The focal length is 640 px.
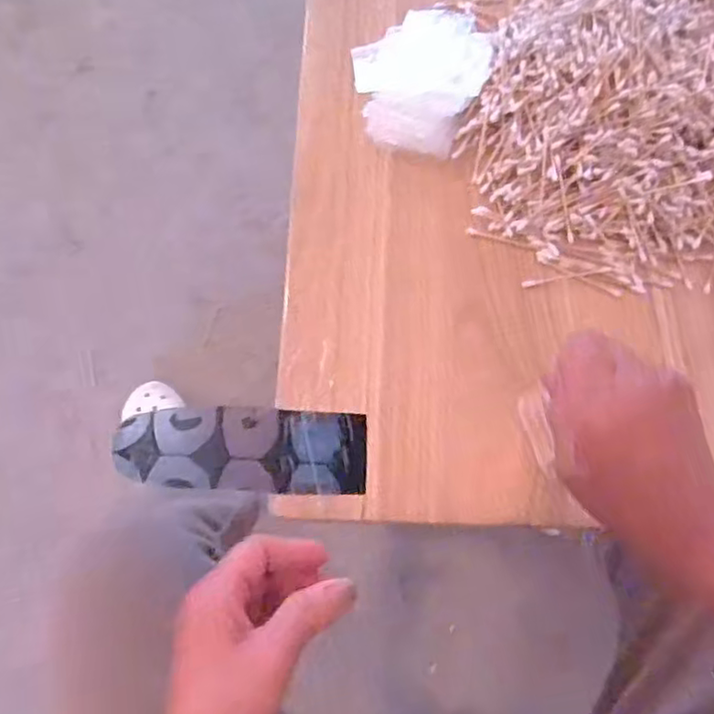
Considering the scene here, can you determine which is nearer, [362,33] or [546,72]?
[546,72]

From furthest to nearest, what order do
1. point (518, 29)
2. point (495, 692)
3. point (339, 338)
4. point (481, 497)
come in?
point (495, 692) > point (518, 29) > point (339, 338) > point (481, 497)

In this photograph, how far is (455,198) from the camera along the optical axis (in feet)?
1.823

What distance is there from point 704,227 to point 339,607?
424mm

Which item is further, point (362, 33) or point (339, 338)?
point (362, 33)

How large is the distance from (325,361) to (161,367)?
624 millimetres

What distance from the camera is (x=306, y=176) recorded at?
0.561 meters

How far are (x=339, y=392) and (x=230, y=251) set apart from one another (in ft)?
2.434

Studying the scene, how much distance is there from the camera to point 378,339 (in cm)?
50.1

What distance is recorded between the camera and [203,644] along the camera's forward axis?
1.027 feet

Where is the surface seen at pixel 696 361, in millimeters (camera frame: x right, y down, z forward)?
(260, 4, 496)

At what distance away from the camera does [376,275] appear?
20.71 inches

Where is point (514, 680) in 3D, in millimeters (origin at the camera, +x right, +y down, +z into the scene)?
(206, 424, 836)

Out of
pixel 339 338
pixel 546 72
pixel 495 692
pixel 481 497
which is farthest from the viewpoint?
pixel 495 692

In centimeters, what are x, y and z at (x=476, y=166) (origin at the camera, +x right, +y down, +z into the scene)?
(10.4, -16.5, 56.4)

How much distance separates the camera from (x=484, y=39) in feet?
1.975

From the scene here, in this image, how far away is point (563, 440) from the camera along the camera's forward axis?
0.336m

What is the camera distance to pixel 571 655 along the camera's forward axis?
2.609ft

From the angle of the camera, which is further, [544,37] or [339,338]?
[544,37]

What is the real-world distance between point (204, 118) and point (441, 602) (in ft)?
3.221

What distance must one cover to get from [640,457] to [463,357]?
0.636ft

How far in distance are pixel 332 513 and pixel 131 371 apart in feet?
2.315

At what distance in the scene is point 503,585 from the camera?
861 millimetres
